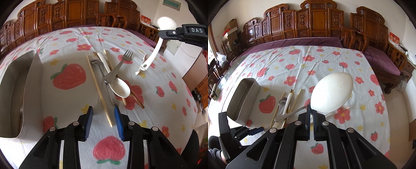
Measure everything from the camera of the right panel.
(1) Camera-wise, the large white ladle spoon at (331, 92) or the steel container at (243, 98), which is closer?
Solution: the large white ladle spoon
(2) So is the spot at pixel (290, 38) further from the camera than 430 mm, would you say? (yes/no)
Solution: yes
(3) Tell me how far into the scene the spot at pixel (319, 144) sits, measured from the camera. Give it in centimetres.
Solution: 18.0 cm
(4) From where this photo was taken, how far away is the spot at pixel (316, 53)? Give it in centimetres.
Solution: 45.1 cm
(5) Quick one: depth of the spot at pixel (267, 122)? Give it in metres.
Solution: 0.221 m
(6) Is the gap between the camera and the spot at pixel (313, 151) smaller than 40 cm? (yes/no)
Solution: yes
